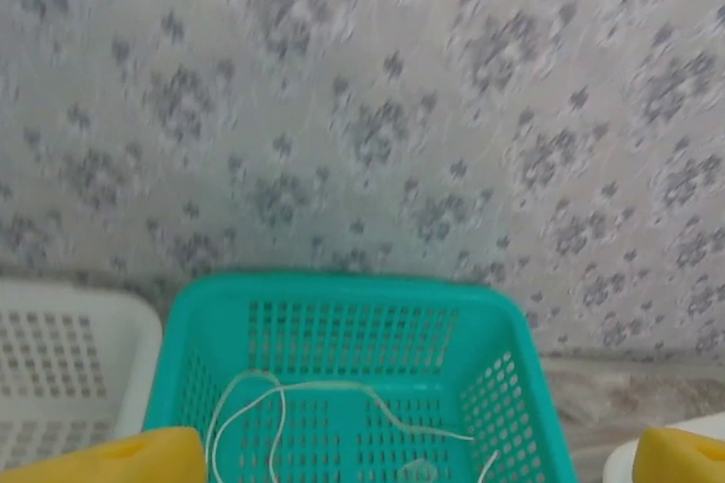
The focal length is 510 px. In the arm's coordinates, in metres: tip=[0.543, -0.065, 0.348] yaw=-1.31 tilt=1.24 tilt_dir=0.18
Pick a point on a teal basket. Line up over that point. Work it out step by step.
Teal basket: pixel (366, 300)
Spot straight below the gripper: below the picture
Error right in the picture ≈ 0.009 m
Error up in the picture ≈ 0.219 m
Picture right, in the arm's axes = (cos(yaw), sin(yaw)) = (cos(-1.31), sin(-1.31)) = (0.258, -0.966)
Picture up, in the arm's axes = (-sin(yaw), cos(yaw)) = (0.966, 0.258)
Move = error right × picture right + error up × picture up = 0.009 × (0.258, -0.966) + 0.219 × (0.966, 0.258) = (0.214, 0.048) m
New position = tip + move = (0.543, -0.065) + (0.214, 0.048) = (0.757, -0.017) m
Distance to move = √(0.214² + 0.048²) = 0.219 m
Lined up already (within 0.02 m)? 0.219 ≥ 0.02, so no
